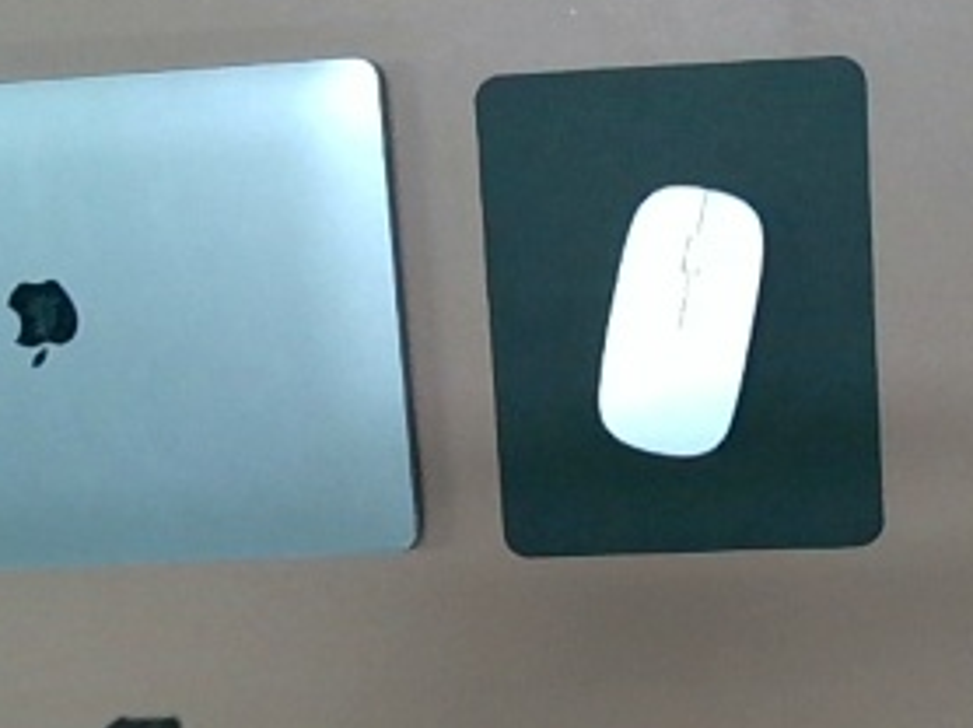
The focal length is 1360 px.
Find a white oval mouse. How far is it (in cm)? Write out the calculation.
Location: (684, 323)
Edges: (654, 454), (707, 190)
Size in pixels = √((707 - 654)² + (454 - 190)²) = 269 px
Actual size ≈ 11.3 cm
Depth = focal length · actual size / size in pixels = 1360 · 11.3 / 269 = 57.1 cm
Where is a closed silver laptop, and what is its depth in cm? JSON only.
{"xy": [50, 309], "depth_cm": 58.3}
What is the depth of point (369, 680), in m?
0.598
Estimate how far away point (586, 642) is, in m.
0.591
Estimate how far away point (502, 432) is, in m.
0.583
